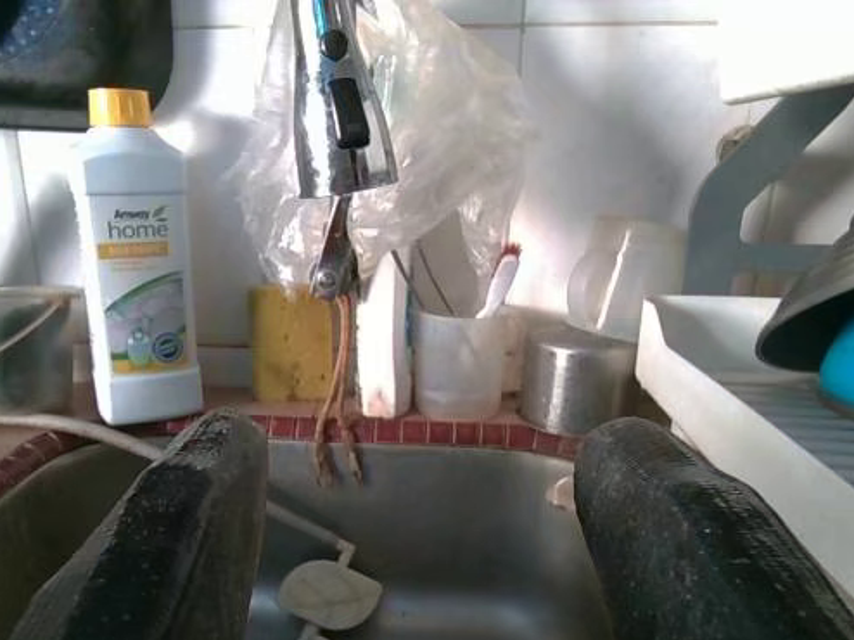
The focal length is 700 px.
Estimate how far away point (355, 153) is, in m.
0.34
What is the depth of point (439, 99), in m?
0.41
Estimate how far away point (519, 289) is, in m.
0.56
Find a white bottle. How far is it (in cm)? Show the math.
Position in the image: (130, 173)
Opposite edges: (119, 90), (155, 420)
Size in pixels = sqrt((155 - 119)**2 + (420 - 90)**2) = 332 px
Real size ~ 22.9 cm
Depth = focal length * real size / size in pixels = 700 * 22.9 / 332 = 48.3 cm
